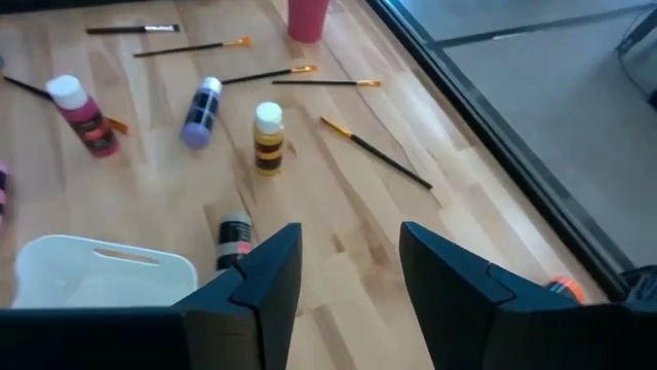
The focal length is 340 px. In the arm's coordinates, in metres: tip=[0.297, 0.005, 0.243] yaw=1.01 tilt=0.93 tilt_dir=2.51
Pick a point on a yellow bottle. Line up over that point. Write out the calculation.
Yellow bottle: pixel (268, 127)
Spot straight below the gripper: (312, 343)
Gap right in the picture ≈ -0.057 m
Gap up in the picture ≈ 0.190 m
Picture right, in the arm's axes = (cos(yaw), sin(yaw)) = (cos(1.01), sin(1.01)) = (0.532, 0.847)
Picture up, in the arm's axes = (-sin(yaw), cos(yaw)) = (-0.847, 0.532)
Move = gap right · picture right + gap up · picture up = -0.057 · (0.532, 0.847) + 0.190 · (-0.847, 0.532) = (-0.191, 0.053) m
Goal = tip + move = (0.297, 0.005) + (-0.191, 0.053) = (0.106, 0.058) m
Distance to move = √((-0.191)² + 0.053²) = 0.198 m
Lined up already (within 0.02 m)? 0.198 ≥ 0.02, so no
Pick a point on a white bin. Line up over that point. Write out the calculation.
White bin: pixel (72, 276)
Spot straight below the gripper: (312, 343)
Gap right in the picture ≈ -0.230 m
Gap up in the picture ≈ 0.049 m
Picture right, in the arm's axes = (cos(yaw), sin(yaw)) = (cos(1.01), sin(1.01)) = (0.532, 0.847)
Picture up, in the arm's axes = (-sin(yaw), cos(yaw)) = (-0.847, 0.532)
Move = gap right · picture right + gap up · picture up = -0.230 · (0.532, 0.847) + 0.049 · (-0.847, 0.532) = (-0.164, -0.169) m
Goal = tip + move = (0.297, 0.005) + (-0.164, -0.169) = (0.133, -0.164) m
Distance to move = √((-0.164)² + (-0.169)²) = 0.235 m
Lined up already (within 0.02 m)? 0.235 ≥ 0.02, so no
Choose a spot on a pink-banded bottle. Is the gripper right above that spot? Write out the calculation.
Pink-banded bottle: pixel (83, 116)
Spot straight below the gripper: (312, 343)
Gap right in the picture ≈ -0.248 m
Gap up in the picture ≈ 0.198 m
Picture right, in the arm's axes = (cos(yaw), sin(yaw)) = (cos(1.01), sin(1.01)) = (0.532, 0.847)
Picture up, in the arm's axes = (-sin(yaw), cos(yaw)) = (-0.847, 0.532)
Move = gap right · picture right + gap up · picture up = -0.248 · (0.532, 0.847) + 0.198 · (-0.847, 0.532) = (-0.300, -0.105) m
Goal = tip + move = (0.297, 0.005) + (-0.300, -0.105) = (-0.003, -0.100) m
Distance to move = √((-0.300)² + (-0.105)²) = 0.318 m
Lined up (within 0.02 m)? 0.318 ≥ 0.02, so no
